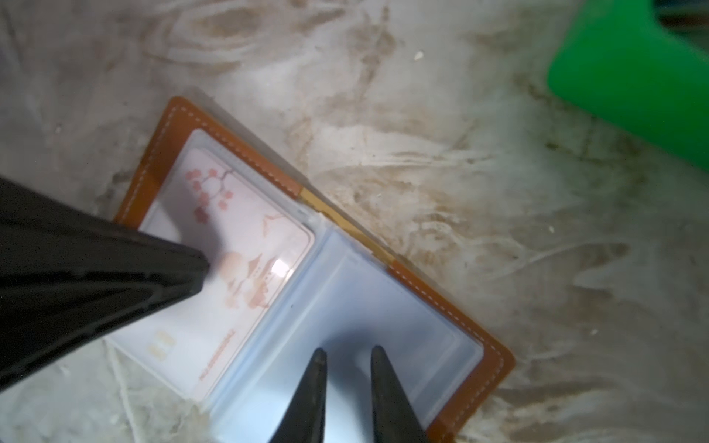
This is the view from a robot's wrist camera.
Question: depth of the tan card holder seen at (365, 299)
(Unit: centimetres)
Answer: It's roughly 10 cm from the lens.

Question: Given 7.1 cm, is the point at (420, 345) nearer the camera than that?
Answer: no

Question: How far off is the point at (621, 419) from whoever took this picture, in centimetres?
Answer: It's roughly 10 cm from the lens.

Question: Give me the depth of the point at (577, 390). (Unit: centimetres)
Answer: It's about 10 cm away.

